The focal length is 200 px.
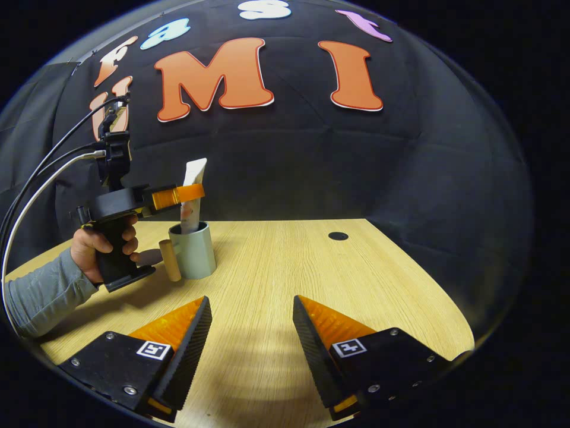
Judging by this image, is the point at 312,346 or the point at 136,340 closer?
the point at 136,340

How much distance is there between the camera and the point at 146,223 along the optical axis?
62.5 cm

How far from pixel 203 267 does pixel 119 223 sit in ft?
0.608

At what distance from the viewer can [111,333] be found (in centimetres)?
4.6

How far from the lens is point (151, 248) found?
1.377ft

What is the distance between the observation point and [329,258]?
392 millimetres

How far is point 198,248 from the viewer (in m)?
0.303

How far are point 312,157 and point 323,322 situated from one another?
19.44 inches

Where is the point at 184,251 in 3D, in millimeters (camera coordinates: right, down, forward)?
(-174, 76, 295)

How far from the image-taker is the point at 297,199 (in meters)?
0.583

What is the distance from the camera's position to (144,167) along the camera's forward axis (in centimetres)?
52.9

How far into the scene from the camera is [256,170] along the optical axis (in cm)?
54.1

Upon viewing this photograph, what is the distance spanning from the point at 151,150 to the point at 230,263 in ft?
1.694

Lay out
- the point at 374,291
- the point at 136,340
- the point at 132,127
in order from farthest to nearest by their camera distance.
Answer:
the point at 132,127
the point at 374,291
the point at 136,340

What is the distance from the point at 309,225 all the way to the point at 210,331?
0.442 metres

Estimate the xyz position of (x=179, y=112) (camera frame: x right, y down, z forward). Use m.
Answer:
(-0.307, -0.365, 0.442)
